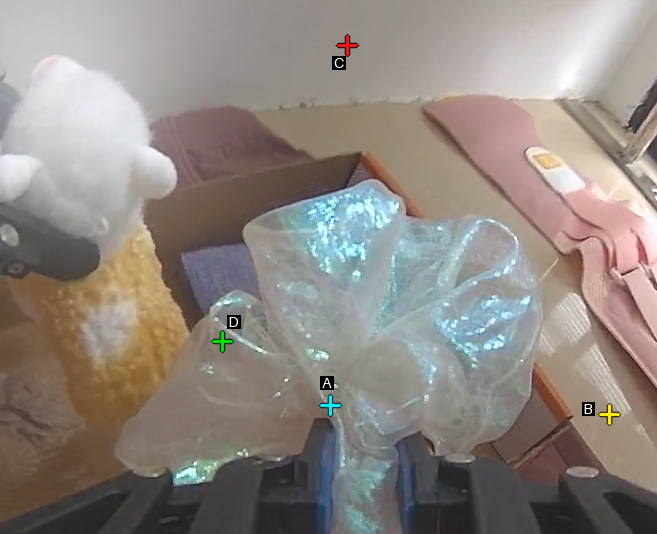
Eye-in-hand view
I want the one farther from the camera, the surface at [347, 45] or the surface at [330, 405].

surface at [347, 45]

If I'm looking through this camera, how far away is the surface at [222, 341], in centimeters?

14.7

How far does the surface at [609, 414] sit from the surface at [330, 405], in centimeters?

35.2

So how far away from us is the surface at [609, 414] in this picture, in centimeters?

39.5

